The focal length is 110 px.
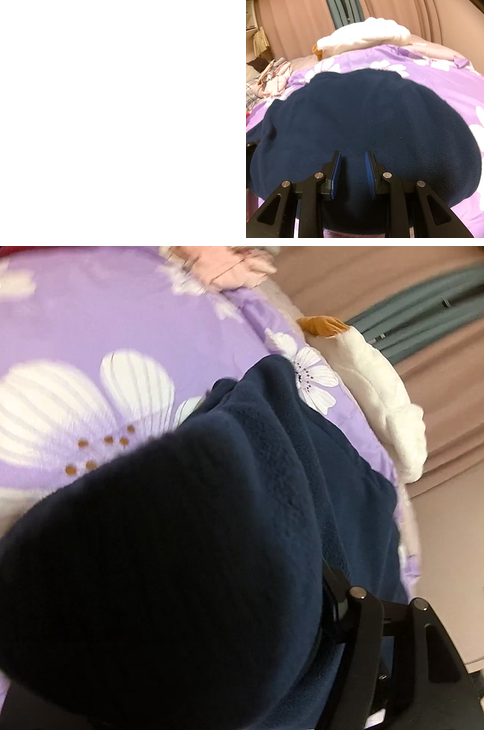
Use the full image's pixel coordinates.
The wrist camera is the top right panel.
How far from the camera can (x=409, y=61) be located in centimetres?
42.1

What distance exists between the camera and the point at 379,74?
0.21 meters

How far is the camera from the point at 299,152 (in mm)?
126

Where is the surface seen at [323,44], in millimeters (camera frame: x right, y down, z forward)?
(-228, -433, 516)

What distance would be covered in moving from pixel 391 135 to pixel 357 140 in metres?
0.04

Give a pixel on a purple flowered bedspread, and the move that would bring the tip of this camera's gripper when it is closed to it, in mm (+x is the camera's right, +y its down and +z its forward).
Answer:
[447, 82], offset (253, -154, 130)

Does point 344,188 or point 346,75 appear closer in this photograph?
point 344,188

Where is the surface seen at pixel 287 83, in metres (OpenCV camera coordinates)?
(-0.483, -0.236, 0.574)

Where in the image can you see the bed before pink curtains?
(297, 25)

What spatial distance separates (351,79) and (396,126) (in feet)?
0.39

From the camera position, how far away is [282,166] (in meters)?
0.11

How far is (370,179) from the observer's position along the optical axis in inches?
3.08

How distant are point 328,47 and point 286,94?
1.170ft

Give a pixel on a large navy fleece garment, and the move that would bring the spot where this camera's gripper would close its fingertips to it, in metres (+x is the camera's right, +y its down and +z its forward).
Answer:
(365, 117), offset (0.010, -0.046, 0.016)

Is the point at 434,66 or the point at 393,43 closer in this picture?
the point at 434,66

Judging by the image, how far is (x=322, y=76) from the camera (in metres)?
0.21

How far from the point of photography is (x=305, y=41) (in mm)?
1016

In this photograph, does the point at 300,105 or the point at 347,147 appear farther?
the point at 300,105

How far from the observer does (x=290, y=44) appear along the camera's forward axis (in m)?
1.00

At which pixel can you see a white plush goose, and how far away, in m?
(365,34), 0.457 m
